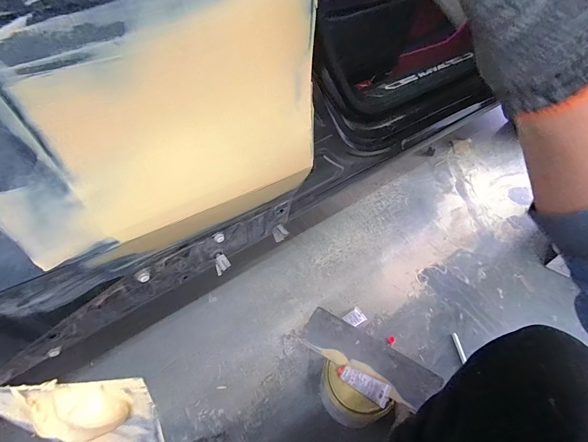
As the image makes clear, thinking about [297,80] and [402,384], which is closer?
[297,80]

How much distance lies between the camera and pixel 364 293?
925 millimetres

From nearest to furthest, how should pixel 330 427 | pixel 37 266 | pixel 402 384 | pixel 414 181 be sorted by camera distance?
pixel 37 266 < pixel 402 384 < pixel 330 427 < pixel 414 181

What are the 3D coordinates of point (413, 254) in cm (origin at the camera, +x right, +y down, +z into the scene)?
(40.1, 11.2, 101.9)

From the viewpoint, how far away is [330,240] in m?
1.065

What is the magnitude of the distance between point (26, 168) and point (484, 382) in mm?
618

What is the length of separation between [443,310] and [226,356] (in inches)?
24.96

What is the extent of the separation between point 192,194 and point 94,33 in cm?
21.1

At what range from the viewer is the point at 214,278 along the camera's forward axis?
955mm

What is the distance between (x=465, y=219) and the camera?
44.01 inches

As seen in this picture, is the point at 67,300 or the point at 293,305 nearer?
the point at 67,300

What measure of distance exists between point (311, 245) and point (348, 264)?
141 millimetres

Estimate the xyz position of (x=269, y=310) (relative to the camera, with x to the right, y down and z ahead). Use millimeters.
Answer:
(-73, 263, 897)

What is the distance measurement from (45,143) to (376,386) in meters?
0.674

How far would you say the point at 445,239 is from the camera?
106.2 centimetres

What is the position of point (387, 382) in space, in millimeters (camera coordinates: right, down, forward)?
(199, 343, 644)

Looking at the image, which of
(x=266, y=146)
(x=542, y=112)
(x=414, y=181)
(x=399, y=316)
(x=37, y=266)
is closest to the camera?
(x=542, y=112)

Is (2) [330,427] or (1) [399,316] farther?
(1) [399,316]

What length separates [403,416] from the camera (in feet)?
2.124

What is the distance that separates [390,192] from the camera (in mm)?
1210

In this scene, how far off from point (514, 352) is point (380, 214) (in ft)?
2.389

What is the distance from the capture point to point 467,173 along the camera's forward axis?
1.265 metres

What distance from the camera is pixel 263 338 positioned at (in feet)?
2.767
